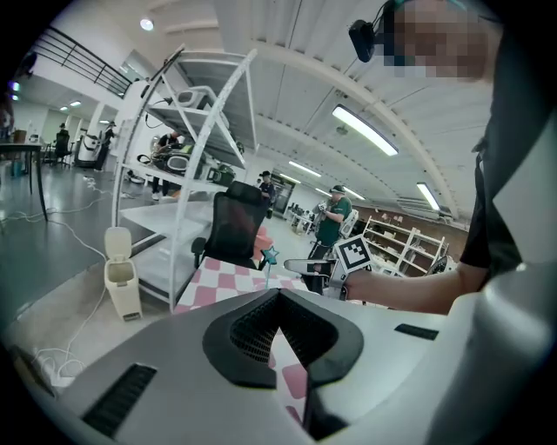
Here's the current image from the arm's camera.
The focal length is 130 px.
The distance from the camera to the point at (194,242) is 0.85 m.
From where the picture was taken, the point at (305,175) is about 4.85 m away.
The point at (231,111) sits 1.14 m from the camera.
Compared with the point at (375,132), the point at (370,144) is farther from the lens by 0.73 m.
The point at (360,185) is at a depth of 4.22 m.
Seen from the camera, the point at (291,173) lies at a depth of 4.95 m.
The real-world distance between the point at (360,185) and the point at (370,144) is approximately 2.44 m.
